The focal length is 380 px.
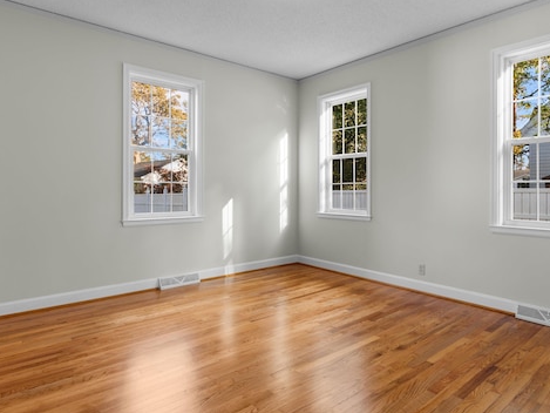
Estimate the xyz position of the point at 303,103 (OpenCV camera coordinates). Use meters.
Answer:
(0.45, -1.62, 5.87)

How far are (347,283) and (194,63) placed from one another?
11.2 ft

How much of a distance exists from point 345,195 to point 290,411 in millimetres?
3681

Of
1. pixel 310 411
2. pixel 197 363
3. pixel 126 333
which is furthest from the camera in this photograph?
pixel 126 333

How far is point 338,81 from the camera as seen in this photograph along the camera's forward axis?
527cm

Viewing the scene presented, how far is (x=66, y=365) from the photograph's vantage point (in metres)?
2.68

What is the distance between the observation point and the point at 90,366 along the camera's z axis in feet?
8.69

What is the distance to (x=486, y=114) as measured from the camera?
12.0ft

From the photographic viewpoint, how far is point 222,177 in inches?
202

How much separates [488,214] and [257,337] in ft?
8.32

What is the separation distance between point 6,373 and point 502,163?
14.3 ft

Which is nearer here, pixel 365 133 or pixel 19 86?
pixel 19 86

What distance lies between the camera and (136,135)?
14.8ft

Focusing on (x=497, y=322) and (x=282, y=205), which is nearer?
(x=497, y=322)

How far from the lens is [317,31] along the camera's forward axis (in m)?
4.05

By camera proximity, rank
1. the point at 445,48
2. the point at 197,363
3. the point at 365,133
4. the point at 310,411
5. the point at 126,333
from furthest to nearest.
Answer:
the point at 365,133, the point at 445,48, the point at 126,333, the point at 197,363, the point at 310,411

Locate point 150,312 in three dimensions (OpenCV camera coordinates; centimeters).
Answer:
(-118, 101, 375)

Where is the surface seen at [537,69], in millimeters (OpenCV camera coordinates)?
(2502, -1301, 3409)

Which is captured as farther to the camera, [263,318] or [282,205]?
[282,205]

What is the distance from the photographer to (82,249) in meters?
4.10

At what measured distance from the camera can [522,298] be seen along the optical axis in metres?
3.46

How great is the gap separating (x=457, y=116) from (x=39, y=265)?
14.8ft

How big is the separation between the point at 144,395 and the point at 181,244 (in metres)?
2.64
